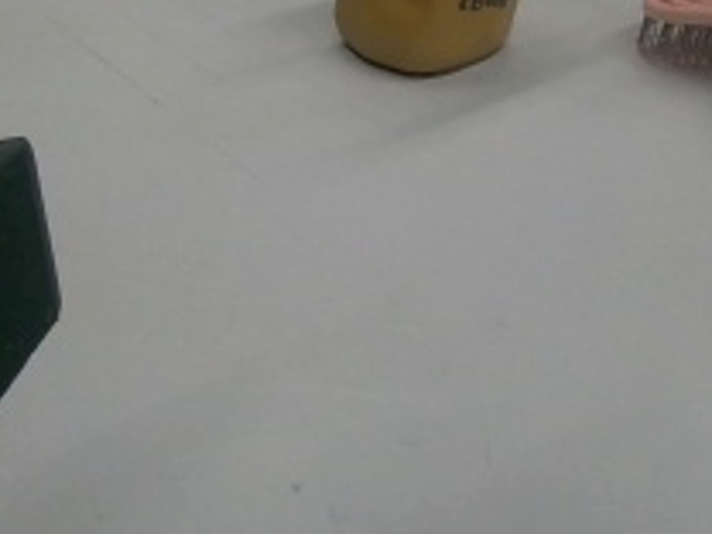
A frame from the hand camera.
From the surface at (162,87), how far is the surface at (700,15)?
233 mm
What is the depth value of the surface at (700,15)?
312 mm
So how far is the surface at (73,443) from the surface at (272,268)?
72 mm
